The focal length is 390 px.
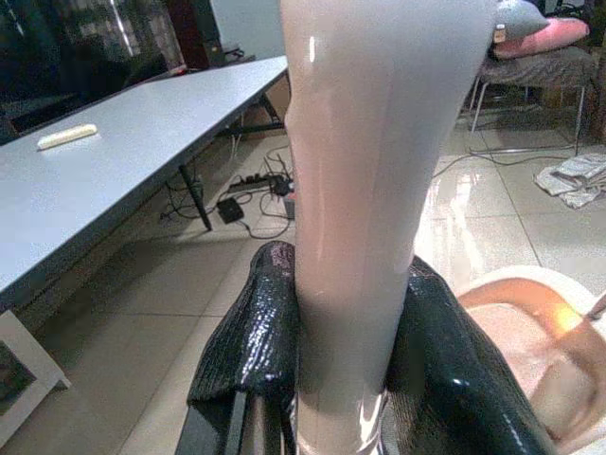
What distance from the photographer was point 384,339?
7.3cm

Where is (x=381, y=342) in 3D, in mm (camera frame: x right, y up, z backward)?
(13, -21, -73)

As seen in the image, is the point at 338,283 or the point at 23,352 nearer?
the point at 338,283

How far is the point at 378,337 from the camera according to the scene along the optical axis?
0.071m

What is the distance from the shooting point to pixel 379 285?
64 millimetres

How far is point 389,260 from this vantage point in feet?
0.202

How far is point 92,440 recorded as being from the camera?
919mm

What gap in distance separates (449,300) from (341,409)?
3.4 cm

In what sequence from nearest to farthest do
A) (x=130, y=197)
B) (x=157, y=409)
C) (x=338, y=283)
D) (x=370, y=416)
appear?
(x=338, y=283) < (x=370, y=416) < (x=130, y=197) < (x=157, y=409)

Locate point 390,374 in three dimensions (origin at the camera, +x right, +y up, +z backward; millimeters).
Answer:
(17, -30, -80)

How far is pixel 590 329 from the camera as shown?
48.8 centimetres

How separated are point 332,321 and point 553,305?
57.4 centimetres

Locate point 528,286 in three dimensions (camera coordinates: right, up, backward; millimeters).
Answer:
(314, -83, -552)

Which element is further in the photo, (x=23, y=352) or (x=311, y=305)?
(x=23, y=352)

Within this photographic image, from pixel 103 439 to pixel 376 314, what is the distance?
43.27 inches

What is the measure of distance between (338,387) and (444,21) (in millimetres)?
70

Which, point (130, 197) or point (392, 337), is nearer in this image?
point (392, 337)

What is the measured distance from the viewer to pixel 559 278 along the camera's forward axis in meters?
0.534

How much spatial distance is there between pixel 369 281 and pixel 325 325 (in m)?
0.014

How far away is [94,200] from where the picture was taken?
51.1 centimetres

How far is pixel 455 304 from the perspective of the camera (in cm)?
7.3

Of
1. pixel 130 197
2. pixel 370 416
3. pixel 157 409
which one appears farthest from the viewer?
pixel 157 409
